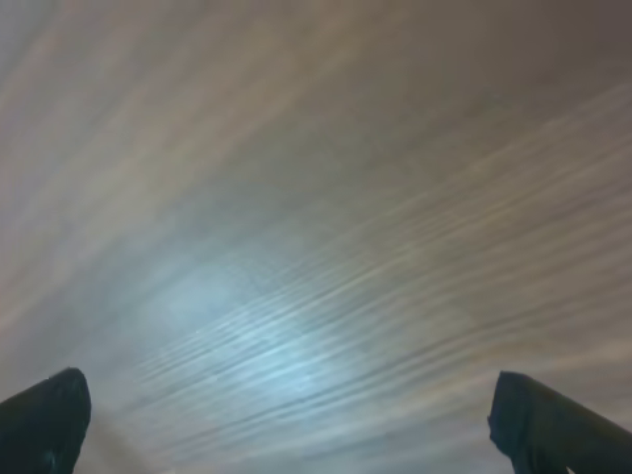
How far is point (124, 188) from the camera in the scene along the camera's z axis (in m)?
0.422

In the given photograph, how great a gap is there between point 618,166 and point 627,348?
0.087 metres

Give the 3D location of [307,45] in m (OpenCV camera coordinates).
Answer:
(-0.007, -0.148, 0.329)

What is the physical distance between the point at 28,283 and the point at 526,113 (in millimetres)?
542

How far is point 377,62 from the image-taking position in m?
0.295

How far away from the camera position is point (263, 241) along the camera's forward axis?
0.321 meters

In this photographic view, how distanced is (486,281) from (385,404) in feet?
0.308

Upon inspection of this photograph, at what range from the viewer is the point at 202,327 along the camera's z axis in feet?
1.115

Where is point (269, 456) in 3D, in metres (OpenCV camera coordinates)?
(-0.032, 0.150, 0.291)

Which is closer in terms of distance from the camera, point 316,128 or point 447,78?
point 447,78

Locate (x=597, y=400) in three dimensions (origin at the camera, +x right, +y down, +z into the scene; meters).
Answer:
(0.132, 0.077, 0.205)

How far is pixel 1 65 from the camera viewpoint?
620 millimetres

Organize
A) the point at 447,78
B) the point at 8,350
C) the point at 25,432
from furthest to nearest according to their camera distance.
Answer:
the point at 8,350 > the point at 447,78 > the point at 25,432

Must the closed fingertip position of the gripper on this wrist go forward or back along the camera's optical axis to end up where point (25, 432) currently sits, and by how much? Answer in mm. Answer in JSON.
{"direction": "back", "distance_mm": 25}

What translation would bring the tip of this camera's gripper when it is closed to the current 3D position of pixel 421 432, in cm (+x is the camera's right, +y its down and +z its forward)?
(6.4, 7.6, 14.8)

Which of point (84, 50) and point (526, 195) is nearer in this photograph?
point (526, 195)

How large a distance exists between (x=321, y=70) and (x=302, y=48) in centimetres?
3.1

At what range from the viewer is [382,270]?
27.0 cm

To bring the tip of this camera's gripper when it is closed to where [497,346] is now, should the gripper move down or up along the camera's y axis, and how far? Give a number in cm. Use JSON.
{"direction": "down", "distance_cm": 2.4}

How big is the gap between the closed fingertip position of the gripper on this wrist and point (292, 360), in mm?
204

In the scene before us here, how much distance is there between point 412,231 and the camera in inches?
10.38

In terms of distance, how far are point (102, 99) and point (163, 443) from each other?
1.210 feet

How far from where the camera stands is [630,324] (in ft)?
0.668

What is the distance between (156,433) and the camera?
0.348 meters

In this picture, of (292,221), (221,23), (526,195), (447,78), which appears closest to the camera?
(526,195)

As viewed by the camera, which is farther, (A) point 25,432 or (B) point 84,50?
(B) point 84,50

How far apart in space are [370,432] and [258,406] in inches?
3.36
